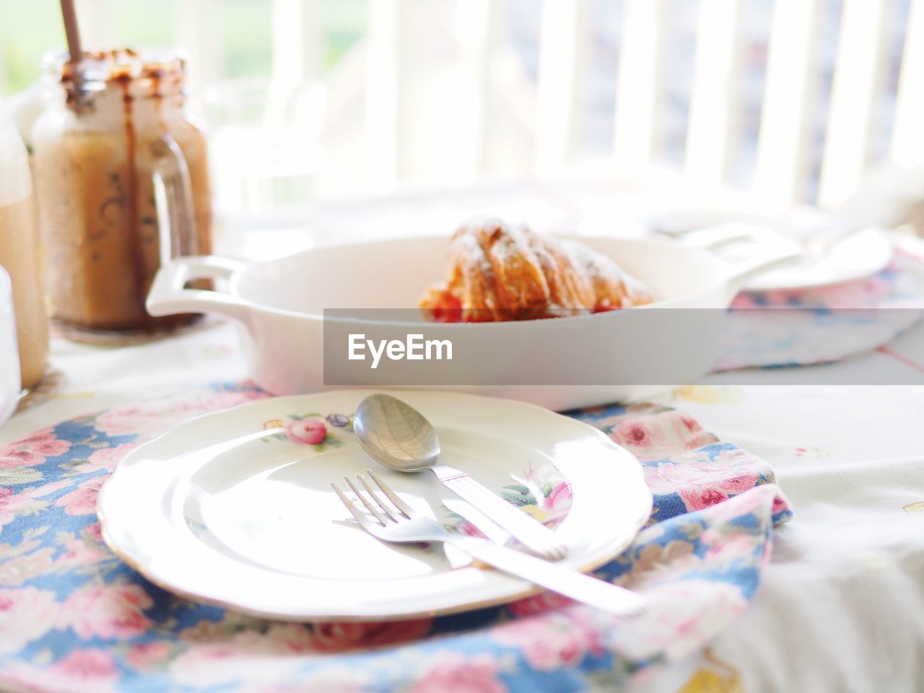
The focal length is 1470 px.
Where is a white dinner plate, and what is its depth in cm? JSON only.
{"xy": [306, 541], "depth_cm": 53.6}
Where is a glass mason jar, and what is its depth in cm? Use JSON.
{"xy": [118, 185], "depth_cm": 74.0}
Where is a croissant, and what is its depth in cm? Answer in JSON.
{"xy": [525, 278], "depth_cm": 67.6}
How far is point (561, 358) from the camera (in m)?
0.642
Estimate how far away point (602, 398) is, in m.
0.664
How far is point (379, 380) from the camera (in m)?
0.642
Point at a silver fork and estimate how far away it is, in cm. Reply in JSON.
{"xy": [484, 550], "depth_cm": 50.6}
